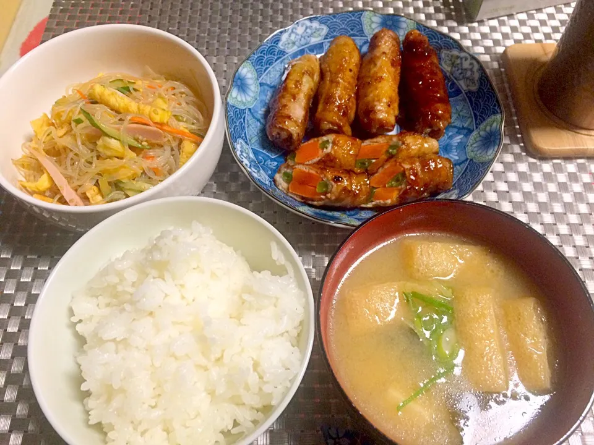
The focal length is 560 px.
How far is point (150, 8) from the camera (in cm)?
45.6
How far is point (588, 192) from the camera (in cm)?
36.9
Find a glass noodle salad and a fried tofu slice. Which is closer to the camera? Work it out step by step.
Glass noodle salad: at (111, 139), depth ≈ 32.7 cm
Fried tofu slice: at (481, 339), depth ≈ 27.3 cm
Depths: 27.3 < 32.7
Closer: fried tofu slice
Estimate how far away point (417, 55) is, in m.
0.392
